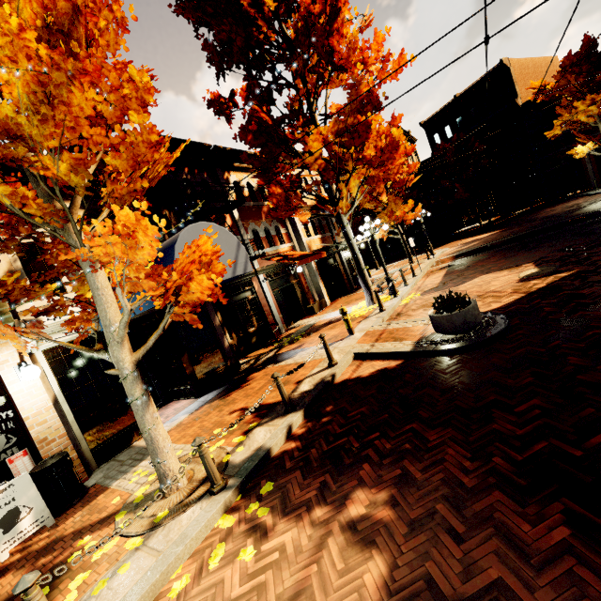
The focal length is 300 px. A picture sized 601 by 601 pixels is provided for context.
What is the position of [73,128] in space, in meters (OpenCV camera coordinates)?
(-2.90, -2.21, 3.85)

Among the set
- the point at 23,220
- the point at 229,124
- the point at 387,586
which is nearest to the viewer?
the point at 387,586

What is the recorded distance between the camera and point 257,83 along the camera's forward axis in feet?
43.5

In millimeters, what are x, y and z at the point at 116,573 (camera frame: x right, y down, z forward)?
(-2196, 3262, 3594)

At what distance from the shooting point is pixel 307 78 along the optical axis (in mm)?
10539

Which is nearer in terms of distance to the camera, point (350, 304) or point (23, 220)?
point (23, 220)

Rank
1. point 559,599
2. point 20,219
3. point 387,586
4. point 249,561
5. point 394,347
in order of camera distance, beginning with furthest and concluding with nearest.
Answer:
point 394,347
point 20,219
point 249,561
point 387,586
point 559,599

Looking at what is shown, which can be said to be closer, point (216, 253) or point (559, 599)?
point (559, 599)

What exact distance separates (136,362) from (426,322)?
6.95 m

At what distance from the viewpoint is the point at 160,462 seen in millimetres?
4770

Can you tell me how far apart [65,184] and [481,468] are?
6.23 m

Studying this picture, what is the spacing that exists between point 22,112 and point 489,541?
256 inches

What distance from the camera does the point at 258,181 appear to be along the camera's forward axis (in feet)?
35.3

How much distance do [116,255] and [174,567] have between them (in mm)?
3750

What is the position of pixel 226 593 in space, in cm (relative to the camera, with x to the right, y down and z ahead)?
(-73, 291, 299)

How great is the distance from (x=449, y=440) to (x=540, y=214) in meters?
26.9

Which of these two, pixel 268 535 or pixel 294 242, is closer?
pixel 268 535

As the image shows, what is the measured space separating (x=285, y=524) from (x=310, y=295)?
14.7 m

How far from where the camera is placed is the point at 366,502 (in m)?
3.40

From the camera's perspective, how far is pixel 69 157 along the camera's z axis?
13.0 ft

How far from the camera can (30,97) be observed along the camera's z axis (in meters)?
3.48

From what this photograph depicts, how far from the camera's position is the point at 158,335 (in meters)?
4.77

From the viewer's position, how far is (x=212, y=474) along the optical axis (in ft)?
14.3
